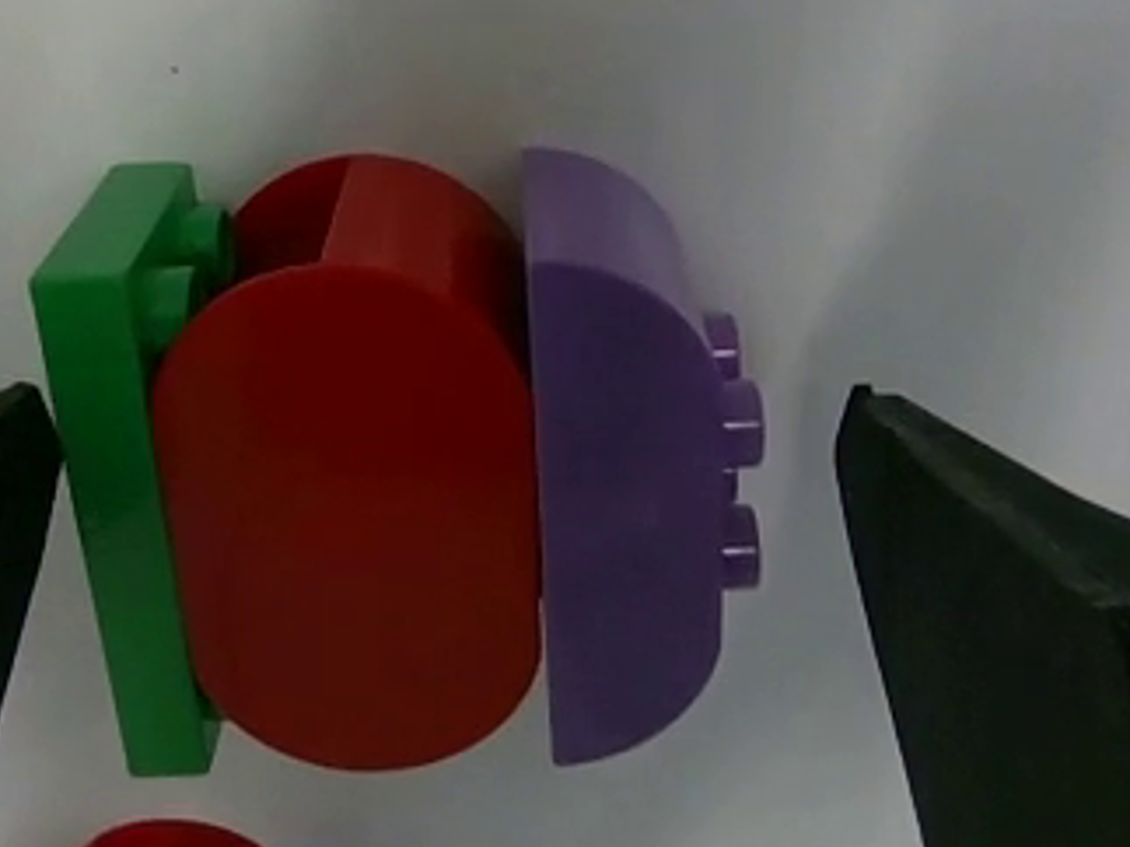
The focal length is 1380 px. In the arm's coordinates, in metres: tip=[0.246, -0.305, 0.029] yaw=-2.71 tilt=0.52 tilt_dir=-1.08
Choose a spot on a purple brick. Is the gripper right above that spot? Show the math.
Purple brick: at (648, 407)
Where the gripper would land: (441, 421)
Error right in the picture ≈ 0.021 m
Error up in the picture ≈ 0.008 m
Picture right, in the arm's axes = (cos(yaw), sin(yaw)) = (cos(-2.71), sin(-2.71)) = (-0.908, -0.418)
Picture up, in the arm's axes = (-sin(yaw), cos(yaw)) = (0.418, -0.908)
Move = error right * picture right + error up * picture up = 0.021 * (-0.908, -0.418) + 0.008 * (0.418, -0.908) = (-0.016, -0.016) m
Target = tip + move = (0.246, -0.305) + (-0.016, -0.016) = (0.230, -0.321) m
Length of the move = sqrt((-0.016)^2 + (-0.016)^2) = 0.023 m
Lined up (within 0.02 m)? 0.023 >= 0.02, so no
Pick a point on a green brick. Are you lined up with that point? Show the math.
Green brick: at (145, 250)
Where the gripper would land: (441, 421)
Error right in the picture ≈ -0.030 m
Error up in the picture ≈ 0.021 m
Picture right, in the arm's axes = (cos(yaw), sin(yaw)) = (cos(-2.71), sin(-2.71)) = (-0.908, -0.418)
Picture up, in the arm's axes = (-sin(yaw), cos(yaw)) = (0.418, -0.908)
Move = error right * picture right + error up * picture up = -0.030 * (-0.908, -0.418) + 0.021 * (0.418, -0.908) = (0.036, -0.007) m
Target = tip + move = (0.246, -0.305) + (0.036, -0.007) = (0.282, -0.312) m
Length of the move = sqrt(0.036^2 + (-0.007)^2) = 0.037 m
Lined up (within 0.02 m)? 0.037 >= 0.02, so no
